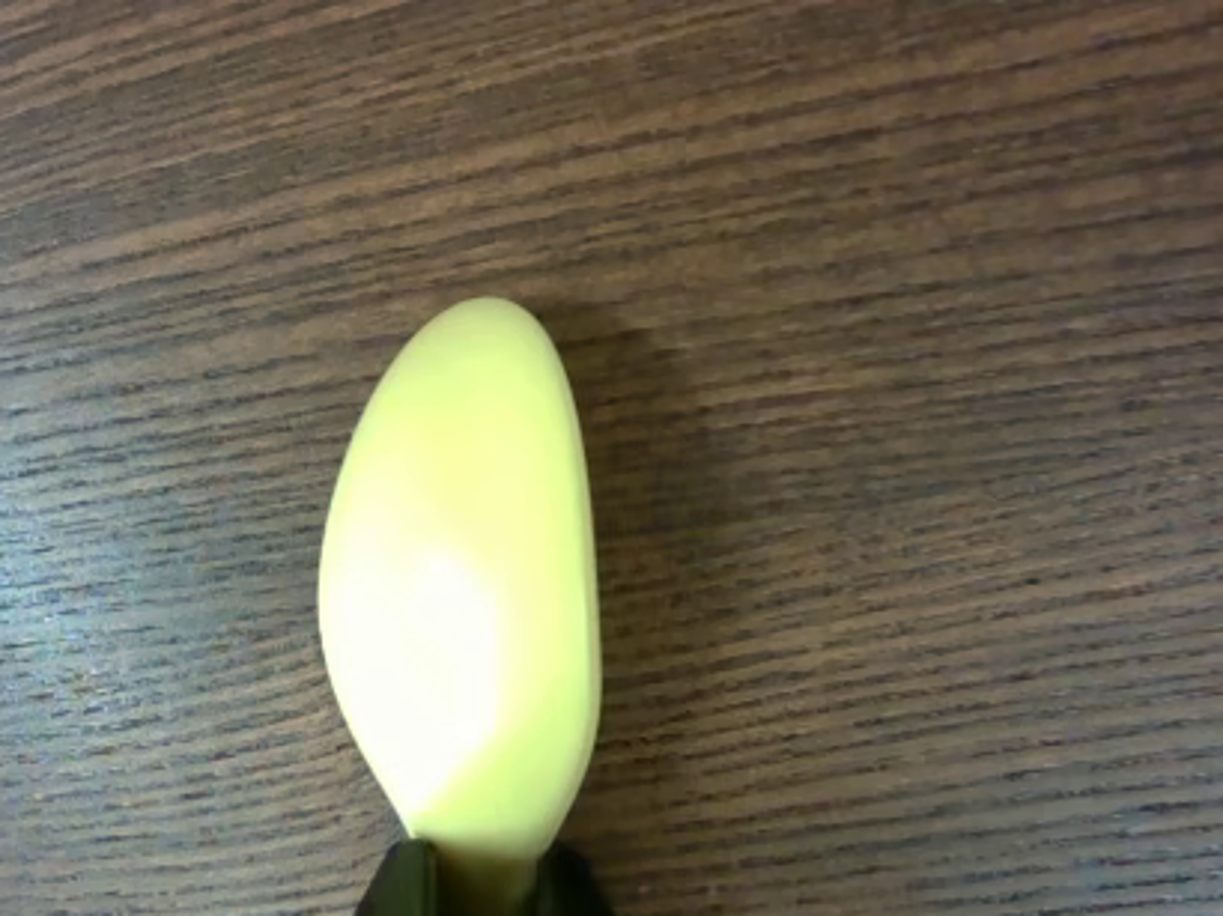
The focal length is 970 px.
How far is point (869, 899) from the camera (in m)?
0.094
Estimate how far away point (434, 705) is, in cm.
8.7
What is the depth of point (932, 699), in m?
0.092
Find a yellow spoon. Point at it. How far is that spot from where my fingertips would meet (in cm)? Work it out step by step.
Where the fingertips would meet: pixel (484, 889), depth: about 9.5 cm
Yellow spoon: pixel (457, 616), depth: about 8.6 cm
Ahead = object depth - fingertip depth = 8.6 - 9.5 = -0.9 cm
Right of the fingertips: about -0.2 cm
Down from the fingertips: about -2.8 cm
Straight-line distance = sqrt(ahead^2 + right^2 + down^2) = sqrt((-0.9)^2 + (-0.2)^2 + (-2.8)^2) = 2.9 cm
